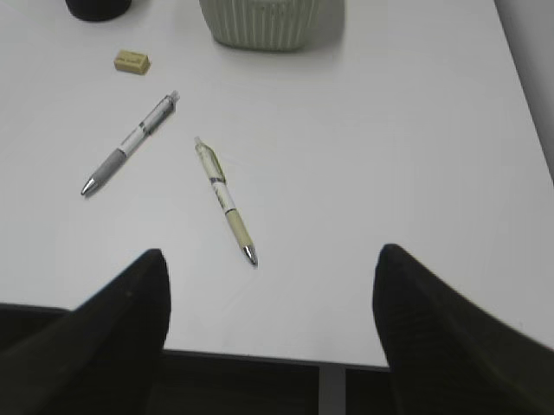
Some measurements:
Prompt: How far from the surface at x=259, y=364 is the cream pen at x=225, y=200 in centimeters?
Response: 14.1 centimetres.

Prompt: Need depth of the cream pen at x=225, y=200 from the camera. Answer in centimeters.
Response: 38.5 centimetres.

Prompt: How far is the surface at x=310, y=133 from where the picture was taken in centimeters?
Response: 44.3 centimetres.

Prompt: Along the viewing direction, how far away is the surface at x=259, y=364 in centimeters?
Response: 33.2 centimetres.

